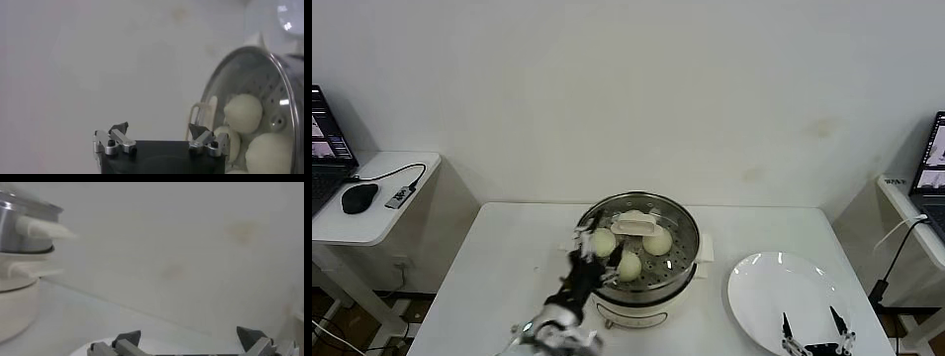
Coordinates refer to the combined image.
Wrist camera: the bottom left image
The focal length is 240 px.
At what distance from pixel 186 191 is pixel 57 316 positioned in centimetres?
45.2

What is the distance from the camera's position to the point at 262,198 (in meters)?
0.638

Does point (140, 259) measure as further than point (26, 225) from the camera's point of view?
Yes

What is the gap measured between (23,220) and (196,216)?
45.0 centimetres

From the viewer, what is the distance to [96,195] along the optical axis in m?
0.685

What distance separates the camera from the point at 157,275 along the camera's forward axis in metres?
0.688

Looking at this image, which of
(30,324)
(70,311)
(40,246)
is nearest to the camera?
(40,246)

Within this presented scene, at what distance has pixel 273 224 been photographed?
64.6 cm

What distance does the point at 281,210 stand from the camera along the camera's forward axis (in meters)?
0.639

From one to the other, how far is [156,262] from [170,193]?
0.196 metres

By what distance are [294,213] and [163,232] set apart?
378 mm

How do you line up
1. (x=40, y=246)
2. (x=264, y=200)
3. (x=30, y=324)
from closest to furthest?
(x=40, y=246) → (x=30, y=324) → (x=264, y=200)

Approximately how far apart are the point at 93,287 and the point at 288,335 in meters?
0.612

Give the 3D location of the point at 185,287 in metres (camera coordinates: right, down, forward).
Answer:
(0.099, 0.055, 0.688)

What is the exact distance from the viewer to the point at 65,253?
0.698 metres

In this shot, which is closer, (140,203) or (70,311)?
(70,311)

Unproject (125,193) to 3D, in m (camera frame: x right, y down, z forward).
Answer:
(-0.070, -0.209, 0.672)

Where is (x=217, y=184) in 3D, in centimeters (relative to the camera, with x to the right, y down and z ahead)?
(18.1, -23.3, 64.3)

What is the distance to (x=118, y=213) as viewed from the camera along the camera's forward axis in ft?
2.223

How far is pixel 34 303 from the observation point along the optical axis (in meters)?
0.428

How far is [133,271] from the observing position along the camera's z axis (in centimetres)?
69.1

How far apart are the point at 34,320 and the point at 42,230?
23.5 centimetres

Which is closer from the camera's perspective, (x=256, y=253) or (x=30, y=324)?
(x=30, y=324)
